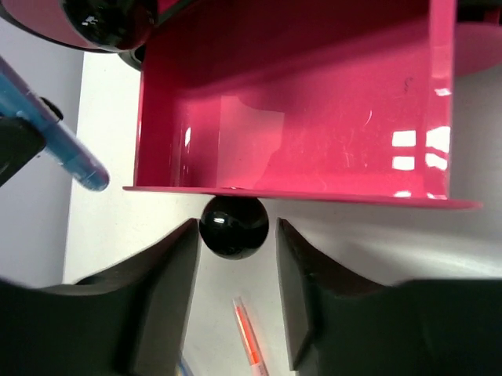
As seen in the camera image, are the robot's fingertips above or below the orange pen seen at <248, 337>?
Above
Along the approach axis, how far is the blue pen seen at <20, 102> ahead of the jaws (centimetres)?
1.9 cm
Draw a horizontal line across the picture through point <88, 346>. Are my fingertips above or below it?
Above
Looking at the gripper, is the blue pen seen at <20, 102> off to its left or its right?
Left
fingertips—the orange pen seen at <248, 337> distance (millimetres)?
144 mm
